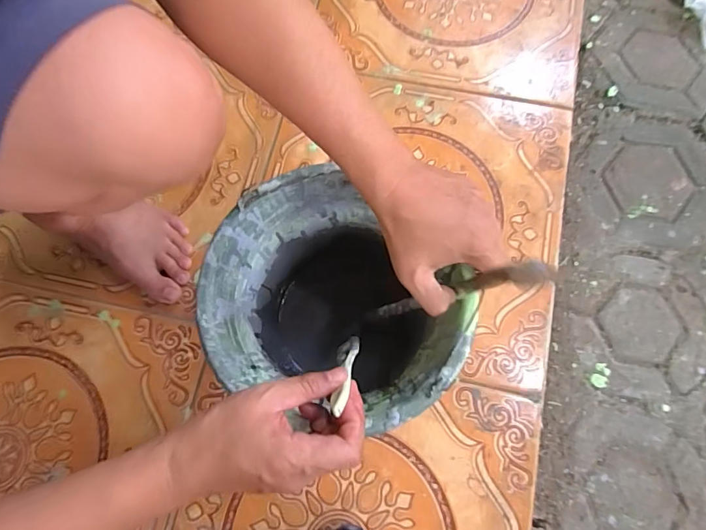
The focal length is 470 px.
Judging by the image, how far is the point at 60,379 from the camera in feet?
1.867

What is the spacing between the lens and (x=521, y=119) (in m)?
0.651

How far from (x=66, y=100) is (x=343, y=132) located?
0.562 ft

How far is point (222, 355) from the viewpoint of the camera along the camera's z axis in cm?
40.8

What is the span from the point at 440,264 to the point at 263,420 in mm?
176

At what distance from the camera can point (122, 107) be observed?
0.249 meters

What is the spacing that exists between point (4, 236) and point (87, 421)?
11.08 inches

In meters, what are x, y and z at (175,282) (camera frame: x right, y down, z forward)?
(-0.221, 0.022, 0.587)

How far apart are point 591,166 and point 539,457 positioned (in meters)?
0.396

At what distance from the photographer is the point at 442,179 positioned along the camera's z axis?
1.233 ft

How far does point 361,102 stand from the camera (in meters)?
0.349

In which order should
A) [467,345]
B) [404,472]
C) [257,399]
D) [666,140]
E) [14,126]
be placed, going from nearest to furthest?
[14,126] < [257,399] < [467,345] < [404,472] < [666,140]

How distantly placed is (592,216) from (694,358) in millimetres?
214

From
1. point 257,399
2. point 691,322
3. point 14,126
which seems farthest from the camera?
point 691,322

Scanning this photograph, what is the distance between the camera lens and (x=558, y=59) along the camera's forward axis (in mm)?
675

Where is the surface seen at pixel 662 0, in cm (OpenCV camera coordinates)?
(49.2, -42.0, 73.2)

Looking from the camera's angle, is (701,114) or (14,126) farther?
(701,114)

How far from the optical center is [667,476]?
1.741 feet

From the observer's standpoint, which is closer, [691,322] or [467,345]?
[467,345]

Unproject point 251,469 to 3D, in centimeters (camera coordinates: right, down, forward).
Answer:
(-6.7, 13.6, 31.1)

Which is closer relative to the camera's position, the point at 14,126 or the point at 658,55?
the point at 14,126

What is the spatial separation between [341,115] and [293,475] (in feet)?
0.825

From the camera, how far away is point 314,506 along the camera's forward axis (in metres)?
0.513
